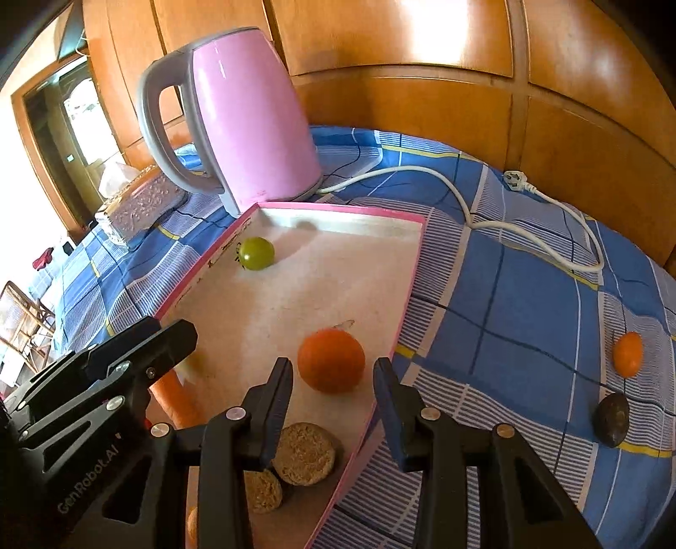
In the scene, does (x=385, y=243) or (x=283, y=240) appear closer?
(x=385, y=243)

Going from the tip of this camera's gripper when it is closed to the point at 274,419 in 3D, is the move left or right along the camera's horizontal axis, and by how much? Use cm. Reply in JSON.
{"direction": "left", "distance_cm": 2.1}

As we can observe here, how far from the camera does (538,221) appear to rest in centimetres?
21.6

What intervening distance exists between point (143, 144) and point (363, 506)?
119.9cm

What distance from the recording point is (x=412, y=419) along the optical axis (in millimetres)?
73

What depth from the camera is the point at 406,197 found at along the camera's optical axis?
278 millimetres

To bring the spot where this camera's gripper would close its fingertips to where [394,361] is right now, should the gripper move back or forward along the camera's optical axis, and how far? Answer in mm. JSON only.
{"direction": "forward", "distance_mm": 32}

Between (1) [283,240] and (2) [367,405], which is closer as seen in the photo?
(2) [367,405]

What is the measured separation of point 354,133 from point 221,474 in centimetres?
42.3

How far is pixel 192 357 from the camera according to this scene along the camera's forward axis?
182mm

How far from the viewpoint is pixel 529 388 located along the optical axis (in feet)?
0.43

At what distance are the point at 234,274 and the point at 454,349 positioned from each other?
0.20 metres

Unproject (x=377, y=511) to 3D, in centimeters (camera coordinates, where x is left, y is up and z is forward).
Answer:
(-2.4, -11.8, 10.3)

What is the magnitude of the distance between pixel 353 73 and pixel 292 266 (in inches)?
12.74

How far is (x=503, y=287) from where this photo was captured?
0.587ft

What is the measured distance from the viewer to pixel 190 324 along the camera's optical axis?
0.383ft

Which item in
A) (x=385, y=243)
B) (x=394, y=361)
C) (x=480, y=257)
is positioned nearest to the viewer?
(x=394, y=361)

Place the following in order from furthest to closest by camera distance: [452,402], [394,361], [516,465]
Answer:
[394,361] > [452,402] > [516,465]

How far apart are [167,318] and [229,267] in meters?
0.08

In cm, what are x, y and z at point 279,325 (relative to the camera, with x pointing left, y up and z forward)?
(4.0, -2.3, 19.1)

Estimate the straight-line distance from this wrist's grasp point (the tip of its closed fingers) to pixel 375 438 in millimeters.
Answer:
52

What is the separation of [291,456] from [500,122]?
1.373ft

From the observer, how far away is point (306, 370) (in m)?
0.13

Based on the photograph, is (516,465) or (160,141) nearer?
(516,465)

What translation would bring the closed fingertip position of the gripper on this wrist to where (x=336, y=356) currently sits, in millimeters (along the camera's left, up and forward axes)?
(-1, 5, 2)

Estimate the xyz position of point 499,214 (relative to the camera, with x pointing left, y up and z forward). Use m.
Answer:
(-0.187, 0.089, 0.237)

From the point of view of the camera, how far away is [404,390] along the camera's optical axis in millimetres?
89
